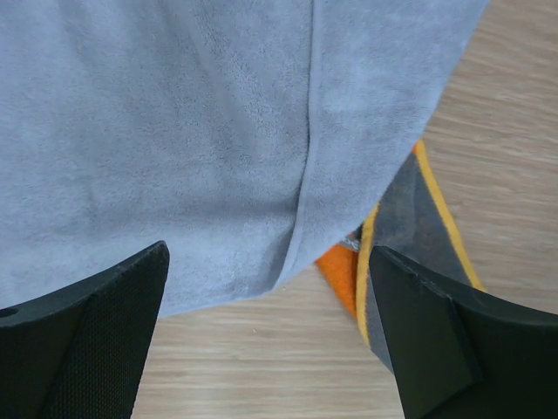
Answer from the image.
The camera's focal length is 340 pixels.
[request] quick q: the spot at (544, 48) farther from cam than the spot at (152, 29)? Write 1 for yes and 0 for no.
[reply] 1
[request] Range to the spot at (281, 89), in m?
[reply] 0.244 m
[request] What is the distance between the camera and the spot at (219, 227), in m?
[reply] 0.257 m
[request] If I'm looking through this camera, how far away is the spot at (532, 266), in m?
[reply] 0.336 m
